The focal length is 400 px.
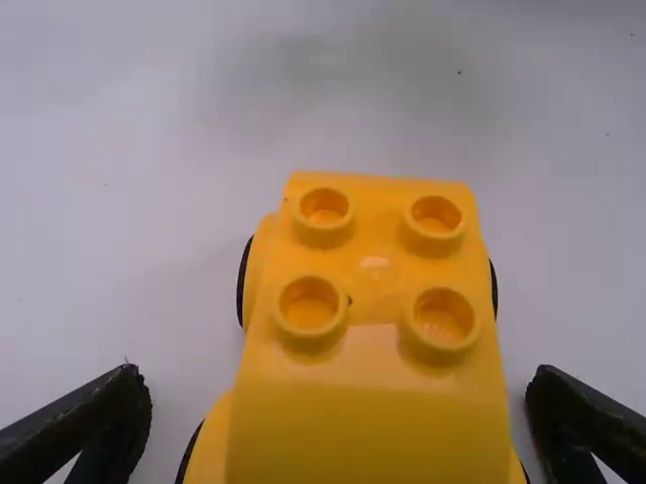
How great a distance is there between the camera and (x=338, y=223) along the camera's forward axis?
0.06 meters

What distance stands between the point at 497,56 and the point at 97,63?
212mm

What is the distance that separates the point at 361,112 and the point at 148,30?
14.5 centimetres

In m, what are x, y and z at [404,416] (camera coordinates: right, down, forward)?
(0.010, 0.023, 0.053)

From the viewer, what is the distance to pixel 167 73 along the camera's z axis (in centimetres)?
19.8

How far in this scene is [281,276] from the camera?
62 mm

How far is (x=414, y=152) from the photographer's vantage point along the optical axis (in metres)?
0.16

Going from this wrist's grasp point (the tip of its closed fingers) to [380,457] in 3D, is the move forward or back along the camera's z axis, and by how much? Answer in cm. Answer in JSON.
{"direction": "back", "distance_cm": 4.3}

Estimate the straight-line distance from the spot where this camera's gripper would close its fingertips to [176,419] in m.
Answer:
0.04

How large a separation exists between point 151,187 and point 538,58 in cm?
20.7

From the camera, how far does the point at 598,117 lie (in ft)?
0.59

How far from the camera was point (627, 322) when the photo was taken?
0.12 metres

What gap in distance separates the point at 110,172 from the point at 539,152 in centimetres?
17.3

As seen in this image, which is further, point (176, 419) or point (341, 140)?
point (341, 140)

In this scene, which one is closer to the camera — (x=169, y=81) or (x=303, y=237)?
(x=303, y=237)

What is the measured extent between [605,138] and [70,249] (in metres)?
0.21

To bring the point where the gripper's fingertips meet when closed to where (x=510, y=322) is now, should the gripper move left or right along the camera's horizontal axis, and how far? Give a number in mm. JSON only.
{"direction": "right", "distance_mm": 52}

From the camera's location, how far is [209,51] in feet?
0.69

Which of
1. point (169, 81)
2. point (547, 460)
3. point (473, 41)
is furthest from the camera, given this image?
point (473, 41)

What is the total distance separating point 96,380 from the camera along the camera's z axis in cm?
8.1

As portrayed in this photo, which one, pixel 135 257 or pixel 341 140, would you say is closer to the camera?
pixel 135 257

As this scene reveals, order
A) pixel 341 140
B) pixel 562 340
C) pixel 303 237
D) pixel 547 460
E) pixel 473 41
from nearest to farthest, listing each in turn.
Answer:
pixel 303 237 < pixel 547 460 < pixel 562 340 < pixel 341 140 < pixel 473 41

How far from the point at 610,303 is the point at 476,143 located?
8.0cm

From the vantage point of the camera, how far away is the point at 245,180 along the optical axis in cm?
15.0

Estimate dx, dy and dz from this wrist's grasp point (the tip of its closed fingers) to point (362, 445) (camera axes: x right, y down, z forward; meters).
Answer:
(0.004, -0.008, -0.042)

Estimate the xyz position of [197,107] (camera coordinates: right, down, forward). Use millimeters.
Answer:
(-62, -63, 180)

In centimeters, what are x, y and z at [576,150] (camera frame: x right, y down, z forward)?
(10.3, -4.0, 16.4)
